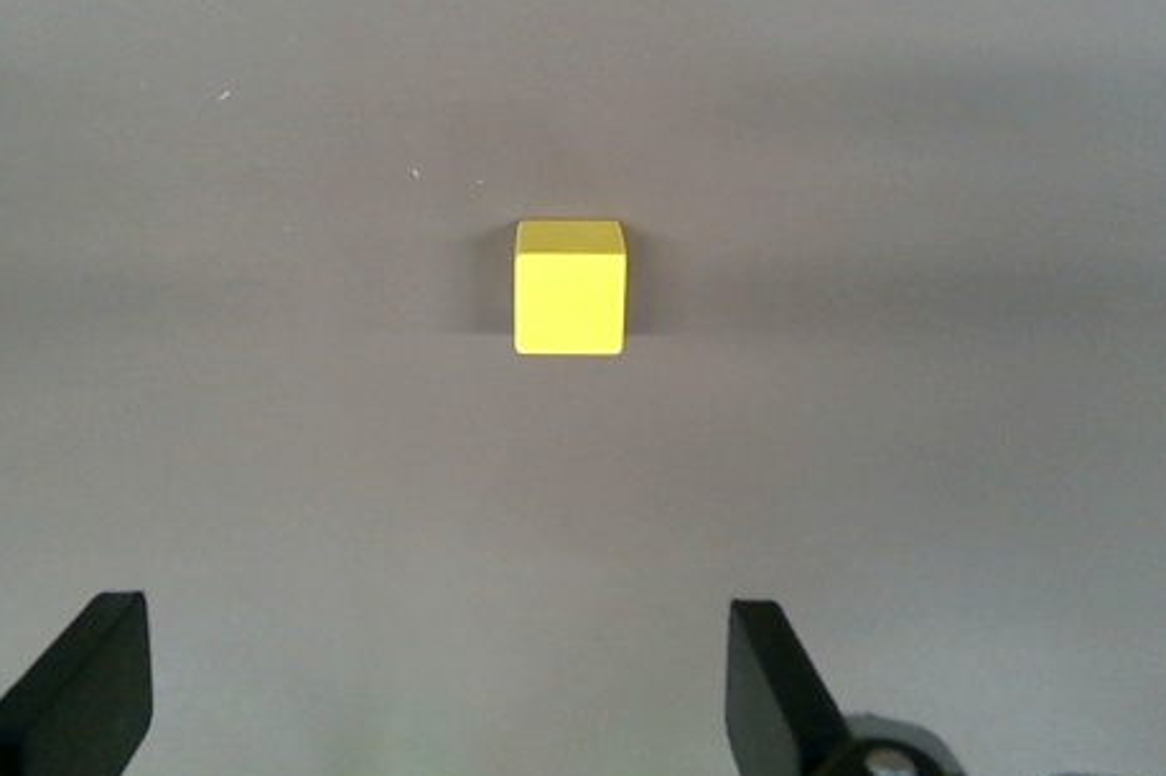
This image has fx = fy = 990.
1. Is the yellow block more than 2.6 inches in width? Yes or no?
No
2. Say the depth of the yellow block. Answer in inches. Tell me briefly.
Somewhere near 17.1 inches.
